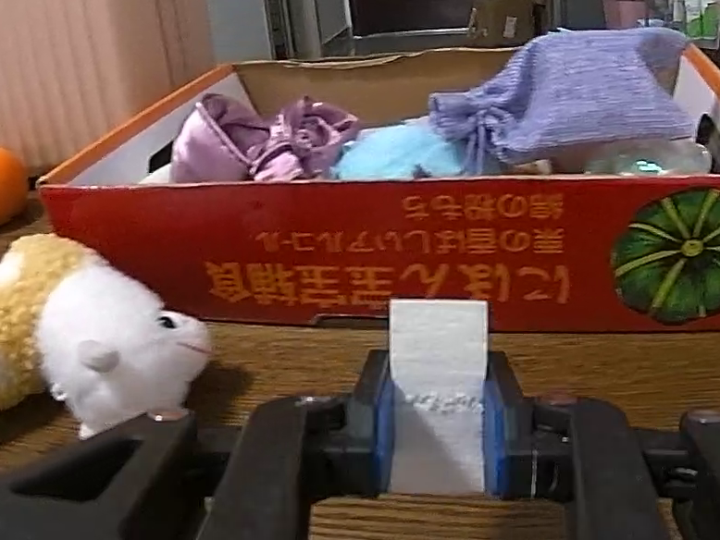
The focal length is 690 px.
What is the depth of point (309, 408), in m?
0.097
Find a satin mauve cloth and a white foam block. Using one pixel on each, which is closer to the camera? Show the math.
Satin mauve cloth: pixel (227, 141), depth ≈ 29.1 cm
White foam block: pixel (437, 340), depth ≈ 12.9 cm
Compare the depths: 12.9 < 29.1
Answer: white foam block
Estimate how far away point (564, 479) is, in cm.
9.4
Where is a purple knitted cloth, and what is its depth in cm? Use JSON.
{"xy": [576, 86], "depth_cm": 29.1}
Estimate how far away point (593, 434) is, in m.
0.088
